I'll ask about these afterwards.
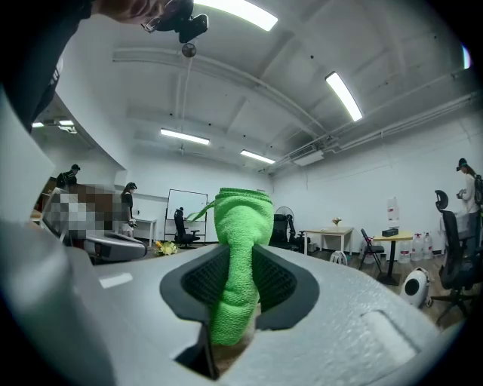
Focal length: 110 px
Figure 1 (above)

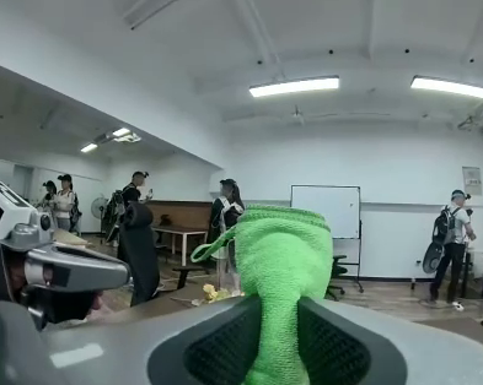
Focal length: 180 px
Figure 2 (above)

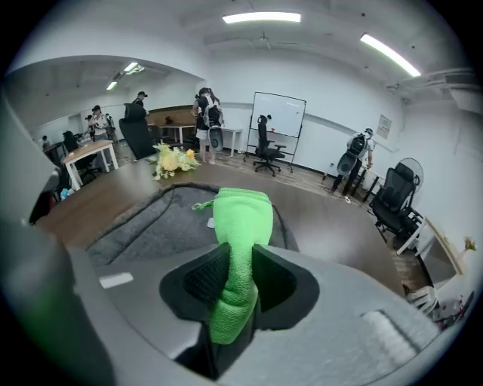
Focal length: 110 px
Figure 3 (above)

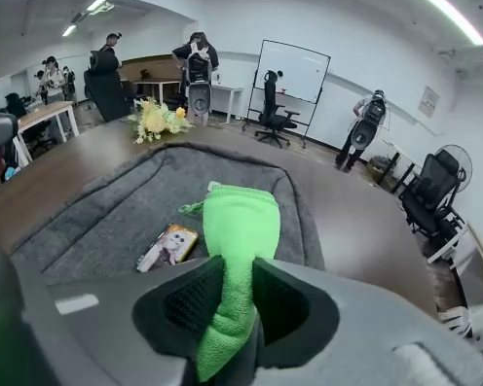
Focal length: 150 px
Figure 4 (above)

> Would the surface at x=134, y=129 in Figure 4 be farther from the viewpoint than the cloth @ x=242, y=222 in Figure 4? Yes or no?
yes
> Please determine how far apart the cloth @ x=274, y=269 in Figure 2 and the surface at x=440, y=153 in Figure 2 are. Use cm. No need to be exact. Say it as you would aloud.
four hundred one centimetres
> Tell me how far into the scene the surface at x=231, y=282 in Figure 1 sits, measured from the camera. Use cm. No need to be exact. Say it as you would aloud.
nine centimetres
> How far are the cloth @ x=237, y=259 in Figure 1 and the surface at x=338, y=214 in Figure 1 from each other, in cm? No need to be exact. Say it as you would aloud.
three hundred fifty-nine centimetres
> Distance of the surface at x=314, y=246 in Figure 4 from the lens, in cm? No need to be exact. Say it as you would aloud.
sixteen centimetres
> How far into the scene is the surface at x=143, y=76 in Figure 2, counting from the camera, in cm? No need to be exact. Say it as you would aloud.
two hundred twenty-one centimetres
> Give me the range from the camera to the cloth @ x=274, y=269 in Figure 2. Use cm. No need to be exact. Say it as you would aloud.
ten centimetres
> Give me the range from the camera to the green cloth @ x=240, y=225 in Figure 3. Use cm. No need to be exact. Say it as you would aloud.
ten centimetres
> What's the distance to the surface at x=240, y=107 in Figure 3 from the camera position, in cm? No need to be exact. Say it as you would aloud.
two hundred seventy-three centimetres
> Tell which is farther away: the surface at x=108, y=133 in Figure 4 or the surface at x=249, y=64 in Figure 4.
the surface at x=249, y=64 in Figure 4
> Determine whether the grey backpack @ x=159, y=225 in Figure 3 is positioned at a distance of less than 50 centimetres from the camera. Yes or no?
yes
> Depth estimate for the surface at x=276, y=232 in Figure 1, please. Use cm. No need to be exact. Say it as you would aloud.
two hundred sixty-five centimetres
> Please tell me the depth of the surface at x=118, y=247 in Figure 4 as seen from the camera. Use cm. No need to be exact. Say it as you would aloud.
thirteen centimetres
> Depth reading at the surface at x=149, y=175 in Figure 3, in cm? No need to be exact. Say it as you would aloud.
thirty-nine centimetres
